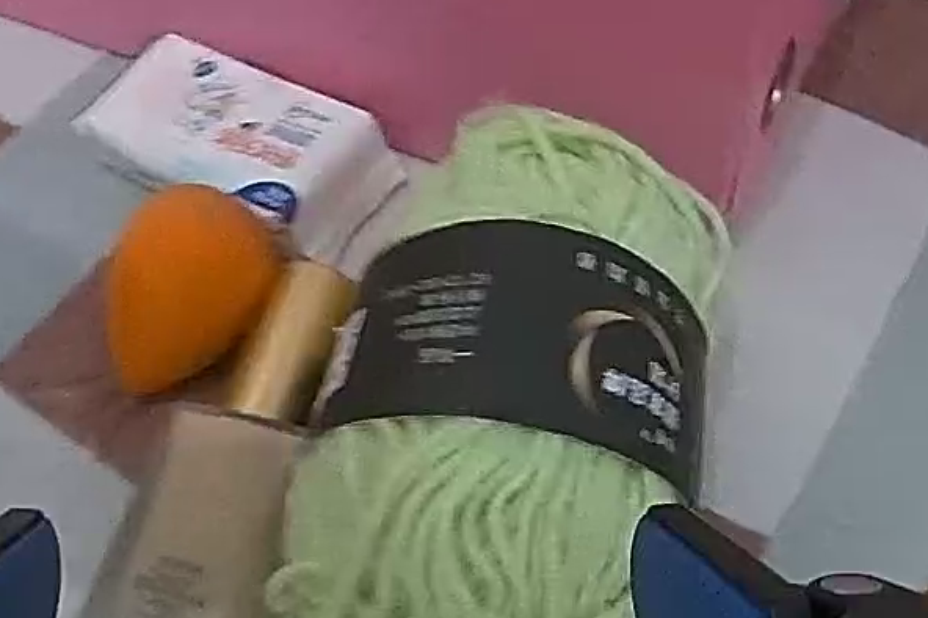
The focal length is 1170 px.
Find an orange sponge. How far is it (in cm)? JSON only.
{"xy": [187, 309], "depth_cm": 27.2}
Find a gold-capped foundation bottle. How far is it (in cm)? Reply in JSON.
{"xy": [226, 529], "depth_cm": 22.5}
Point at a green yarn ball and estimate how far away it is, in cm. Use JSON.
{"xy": [516, 403], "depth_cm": 19.0}
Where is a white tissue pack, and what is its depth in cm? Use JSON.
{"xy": [226, 129], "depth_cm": 31.4}
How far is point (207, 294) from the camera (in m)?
0.272
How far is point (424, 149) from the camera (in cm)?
31.7
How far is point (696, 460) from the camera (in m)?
0.202
